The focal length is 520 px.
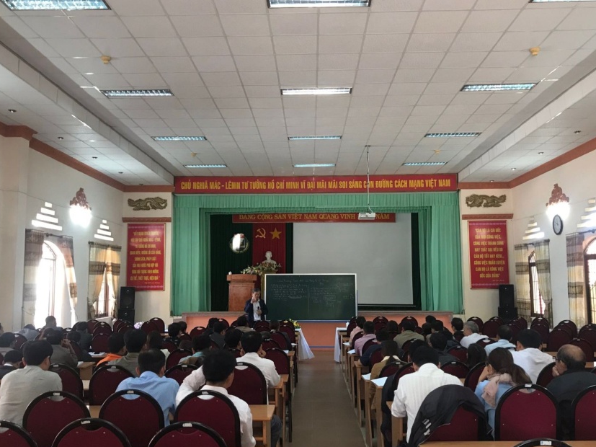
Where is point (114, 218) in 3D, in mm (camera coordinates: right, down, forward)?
(-4528, -131, 12894)

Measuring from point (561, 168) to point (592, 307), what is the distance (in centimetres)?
283

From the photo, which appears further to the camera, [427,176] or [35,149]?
[427,176]

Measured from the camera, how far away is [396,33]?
5.67 m

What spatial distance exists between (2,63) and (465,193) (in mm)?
10622

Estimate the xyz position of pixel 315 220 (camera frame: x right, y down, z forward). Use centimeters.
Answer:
(50, -9, 1502)

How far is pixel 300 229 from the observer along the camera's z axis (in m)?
16.1

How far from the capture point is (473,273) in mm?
13193

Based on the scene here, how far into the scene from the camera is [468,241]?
13.2 m

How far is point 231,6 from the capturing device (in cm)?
510

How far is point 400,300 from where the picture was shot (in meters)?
15.5

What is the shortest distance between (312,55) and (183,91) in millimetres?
2138

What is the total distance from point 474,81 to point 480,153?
4878mm

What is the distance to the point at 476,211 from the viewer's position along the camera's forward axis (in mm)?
13279

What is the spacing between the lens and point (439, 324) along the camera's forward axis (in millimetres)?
7896

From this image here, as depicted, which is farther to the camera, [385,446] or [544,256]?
[544,256]

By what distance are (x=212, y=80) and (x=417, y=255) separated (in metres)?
10.4

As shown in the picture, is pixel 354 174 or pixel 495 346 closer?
pixel 495 346

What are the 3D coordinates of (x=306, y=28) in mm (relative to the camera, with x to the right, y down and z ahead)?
(92, -2054, 5540)

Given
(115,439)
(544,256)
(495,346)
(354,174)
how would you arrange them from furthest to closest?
(354,174) → (544,256) → (495,346) → (115,439)

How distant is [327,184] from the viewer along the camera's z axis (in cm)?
1351

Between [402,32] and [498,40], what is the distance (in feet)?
3.73

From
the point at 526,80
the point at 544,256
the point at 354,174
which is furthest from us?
the point at 354,174
